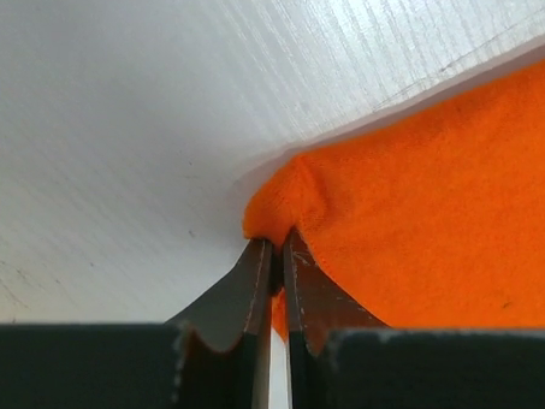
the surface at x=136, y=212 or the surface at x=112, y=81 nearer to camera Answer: surface at x=112, y=81
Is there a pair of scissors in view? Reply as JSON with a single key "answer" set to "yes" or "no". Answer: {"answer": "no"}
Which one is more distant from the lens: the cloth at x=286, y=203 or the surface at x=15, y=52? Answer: cloth at x=286, y=203
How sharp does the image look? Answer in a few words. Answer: Slightly soft and a bit blurry.
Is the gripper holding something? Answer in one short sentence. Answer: Yes, the gripper is pinching the edge of some orange fabric.
